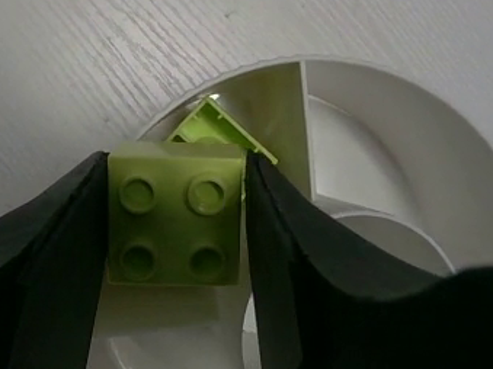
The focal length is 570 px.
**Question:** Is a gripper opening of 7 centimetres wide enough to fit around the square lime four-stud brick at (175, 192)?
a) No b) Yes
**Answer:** b

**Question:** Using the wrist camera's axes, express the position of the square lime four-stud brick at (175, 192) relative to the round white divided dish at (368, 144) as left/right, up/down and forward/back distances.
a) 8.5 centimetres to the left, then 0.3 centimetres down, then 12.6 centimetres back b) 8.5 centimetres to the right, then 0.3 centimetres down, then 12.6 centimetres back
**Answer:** a

